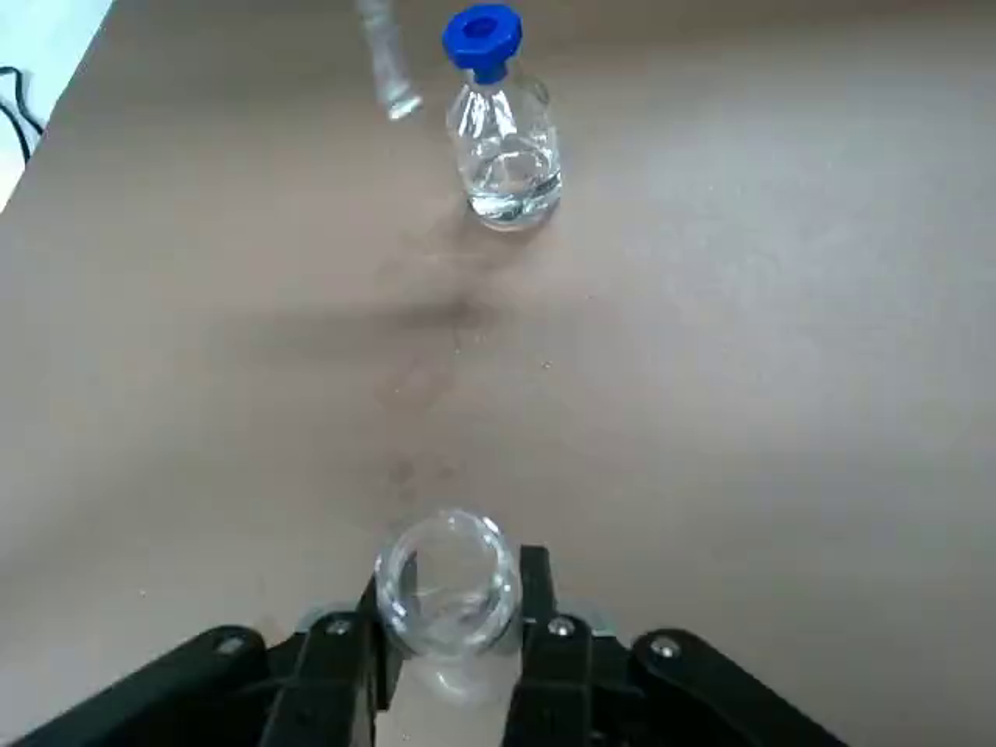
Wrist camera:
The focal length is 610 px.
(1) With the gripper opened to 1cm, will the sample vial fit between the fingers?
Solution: Nope.
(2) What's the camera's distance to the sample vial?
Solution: About 12.4cm.
